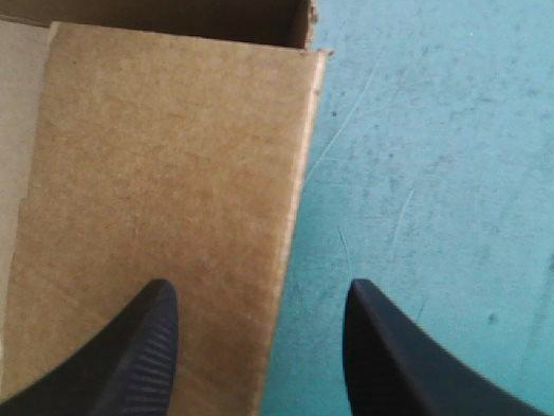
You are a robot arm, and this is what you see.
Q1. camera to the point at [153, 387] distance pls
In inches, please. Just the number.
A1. 4

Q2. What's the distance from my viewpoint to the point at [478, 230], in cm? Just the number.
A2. 24

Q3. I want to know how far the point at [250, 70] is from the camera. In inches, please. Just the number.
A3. 5

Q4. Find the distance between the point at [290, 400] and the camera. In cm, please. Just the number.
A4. 24

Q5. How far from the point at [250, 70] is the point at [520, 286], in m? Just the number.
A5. 0.18

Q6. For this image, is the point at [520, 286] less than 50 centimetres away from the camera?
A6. yes

